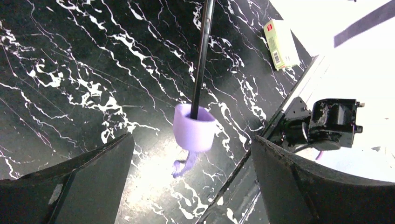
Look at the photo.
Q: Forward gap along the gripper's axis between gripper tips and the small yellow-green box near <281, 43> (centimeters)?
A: About 34.7 cm.
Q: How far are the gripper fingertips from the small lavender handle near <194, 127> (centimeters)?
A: About 1.5 cm.
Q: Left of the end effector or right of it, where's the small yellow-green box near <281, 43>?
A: Right.
